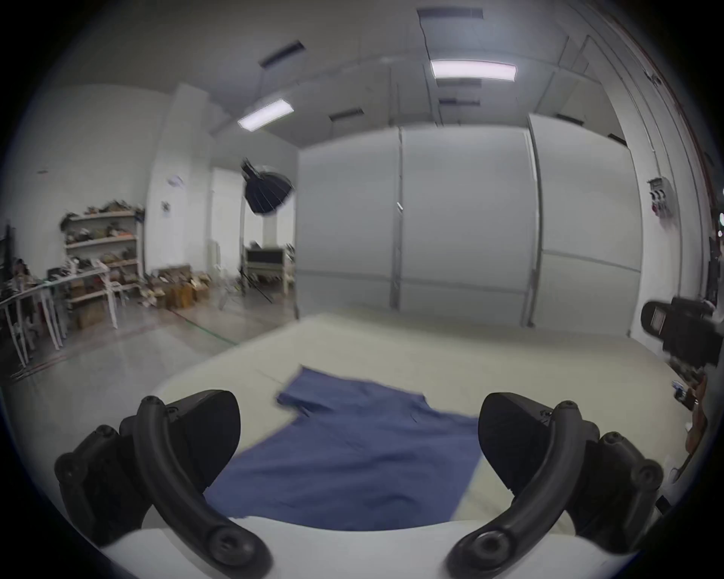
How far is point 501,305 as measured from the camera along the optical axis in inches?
51.81

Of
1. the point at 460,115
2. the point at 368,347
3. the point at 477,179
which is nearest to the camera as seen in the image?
the point at 368,347

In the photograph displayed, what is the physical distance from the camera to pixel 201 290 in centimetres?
293.8

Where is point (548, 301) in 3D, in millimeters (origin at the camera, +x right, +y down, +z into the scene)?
(1321, 76, 1143)

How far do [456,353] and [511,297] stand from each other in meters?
0.927

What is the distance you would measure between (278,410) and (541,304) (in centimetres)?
165.1

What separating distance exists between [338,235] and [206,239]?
16.058 ft

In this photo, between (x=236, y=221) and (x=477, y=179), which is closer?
(x=477, y=179)

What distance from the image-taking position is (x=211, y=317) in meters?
2.260

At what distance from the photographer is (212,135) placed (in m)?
4.101

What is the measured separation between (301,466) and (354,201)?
167.9 centimetres

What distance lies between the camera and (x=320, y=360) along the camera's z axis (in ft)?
2.137

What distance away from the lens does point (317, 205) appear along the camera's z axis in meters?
1.753

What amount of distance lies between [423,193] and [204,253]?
18.132 feet

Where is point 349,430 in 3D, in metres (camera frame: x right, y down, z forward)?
(-0.026, 0.288, 0.380)

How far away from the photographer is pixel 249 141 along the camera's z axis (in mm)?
5542

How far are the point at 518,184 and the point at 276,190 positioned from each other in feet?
10.243

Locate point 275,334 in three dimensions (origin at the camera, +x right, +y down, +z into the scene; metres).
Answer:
(-0.348, 0.179, 0.809)

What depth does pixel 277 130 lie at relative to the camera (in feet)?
20.420

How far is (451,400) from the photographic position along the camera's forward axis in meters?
0.467

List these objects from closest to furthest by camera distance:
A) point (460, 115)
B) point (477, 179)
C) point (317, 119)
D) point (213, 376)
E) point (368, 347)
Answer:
point (213, 376) → point (368, 347) → point (477, 179) → point (460, 115) → point (317, 119)

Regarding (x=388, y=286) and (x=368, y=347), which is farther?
(x=388, y=286)

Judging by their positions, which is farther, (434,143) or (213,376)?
(434,143)
